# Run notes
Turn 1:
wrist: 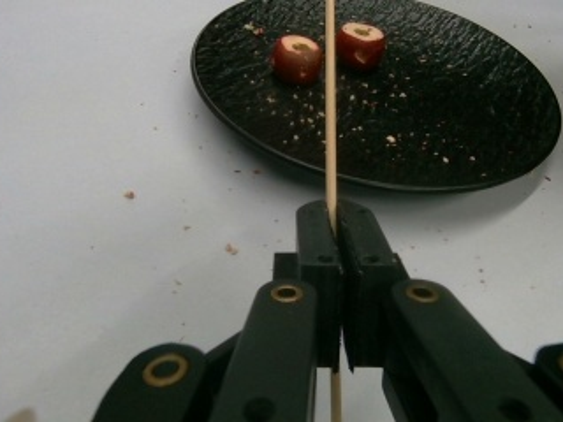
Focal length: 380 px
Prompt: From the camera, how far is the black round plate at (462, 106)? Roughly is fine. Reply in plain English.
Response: About 22 cm.

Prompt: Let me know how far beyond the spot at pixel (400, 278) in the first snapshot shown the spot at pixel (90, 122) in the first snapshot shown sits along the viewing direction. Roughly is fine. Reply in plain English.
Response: The gap is 13 cm.

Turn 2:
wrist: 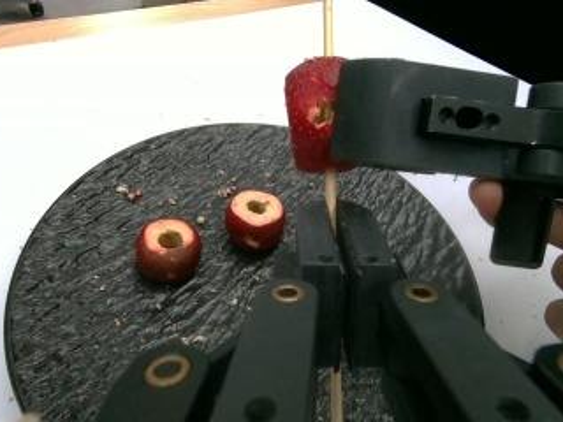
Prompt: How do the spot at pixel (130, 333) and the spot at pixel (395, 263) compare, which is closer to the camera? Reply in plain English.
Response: The spot at pixel (395, 263) is nearer.

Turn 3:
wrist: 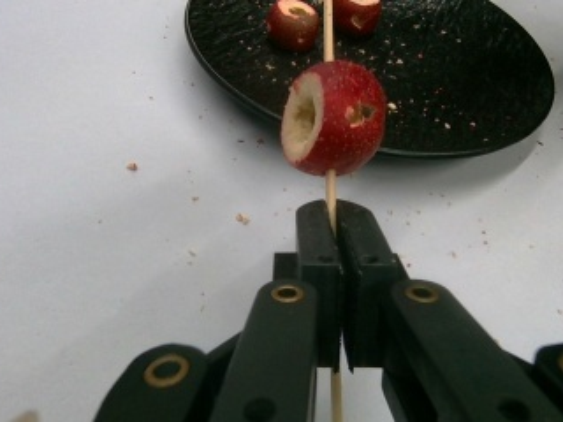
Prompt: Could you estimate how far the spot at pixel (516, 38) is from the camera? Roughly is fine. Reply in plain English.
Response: The depth is 23 cm.

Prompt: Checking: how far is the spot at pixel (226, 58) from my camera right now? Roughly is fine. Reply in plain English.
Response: Maybe 19 cm.

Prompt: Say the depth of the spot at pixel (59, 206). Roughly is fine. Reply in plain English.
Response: Close to 15 cm.

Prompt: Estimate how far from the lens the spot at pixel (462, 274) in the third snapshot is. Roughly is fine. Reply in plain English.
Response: Roughly 15 cm.

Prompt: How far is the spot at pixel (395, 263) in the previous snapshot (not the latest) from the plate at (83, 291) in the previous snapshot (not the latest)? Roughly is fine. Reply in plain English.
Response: Roughly 14 cm in a straight line.

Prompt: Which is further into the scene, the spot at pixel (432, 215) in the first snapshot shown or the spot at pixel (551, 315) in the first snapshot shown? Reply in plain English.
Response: The spot at pixel (432, 215) in the first snapshot shown is farther.

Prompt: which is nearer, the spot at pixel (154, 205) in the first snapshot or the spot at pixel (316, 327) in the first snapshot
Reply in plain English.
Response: The spot at pixel (316, 327) in the first snapshot is nearer.

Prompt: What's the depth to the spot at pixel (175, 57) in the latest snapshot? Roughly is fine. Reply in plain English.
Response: The depth is 22 cm.

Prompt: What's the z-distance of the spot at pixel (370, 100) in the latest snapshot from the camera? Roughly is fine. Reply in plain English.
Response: Looks like 8 cm.

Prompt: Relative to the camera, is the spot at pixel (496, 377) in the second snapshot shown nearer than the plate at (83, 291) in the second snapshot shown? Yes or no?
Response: yes

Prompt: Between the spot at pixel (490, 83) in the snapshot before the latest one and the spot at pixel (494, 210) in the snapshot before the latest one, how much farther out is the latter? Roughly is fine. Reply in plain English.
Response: Around 4 cm deeper.

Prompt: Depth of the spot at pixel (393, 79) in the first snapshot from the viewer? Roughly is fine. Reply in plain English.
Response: About 24 cm.

